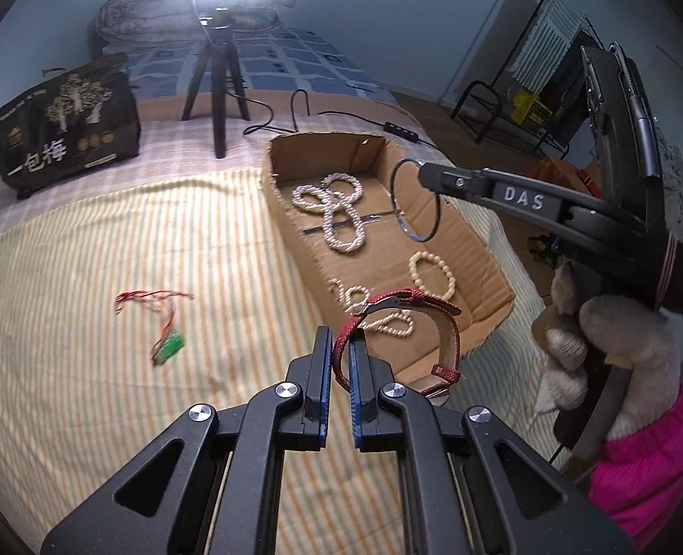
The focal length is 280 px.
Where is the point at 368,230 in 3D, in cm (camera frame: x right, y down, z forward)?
(3.0, -5.2, 30.6)

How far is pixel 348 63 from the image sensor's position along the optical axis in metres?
0.776

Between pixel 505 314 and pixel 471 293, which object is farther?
pixel 471 293

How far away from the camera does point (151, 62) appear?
1.530ft

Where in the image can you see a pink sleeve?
(644, 468)

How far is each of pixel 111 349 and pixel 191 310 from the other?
83 millimetres

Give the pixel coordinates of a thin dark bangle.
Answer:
[416,201]

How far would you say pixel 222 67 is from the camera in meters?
0.247

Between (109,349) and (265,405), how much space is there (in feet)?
0.629

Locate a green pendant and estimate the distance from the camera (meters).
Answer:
(168, 348), 0.184 meters

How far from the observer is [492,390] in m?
0.249

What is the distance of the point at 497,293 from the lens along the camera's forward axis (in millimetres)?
254

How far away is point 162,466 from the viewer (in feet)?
0.159

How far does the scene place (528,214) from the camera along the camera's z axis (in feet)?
0.301

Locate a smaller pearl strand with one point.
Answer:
[382,323]

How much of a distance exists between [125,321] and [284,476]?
0.178m

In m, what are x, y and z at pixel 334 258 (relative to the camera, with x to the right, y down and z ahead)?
(-0.007, -0.018, 0.272)

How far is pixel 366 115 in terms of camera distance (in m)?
0.487

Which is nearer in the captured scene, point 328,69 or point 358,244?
point 358,244

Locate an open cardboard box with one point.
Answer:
[288,201]

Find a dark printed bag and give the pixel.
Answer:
(66,120)

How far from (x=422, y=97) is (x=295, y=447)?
2247 mm

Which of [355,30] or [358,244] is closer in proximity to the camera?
[358,244]
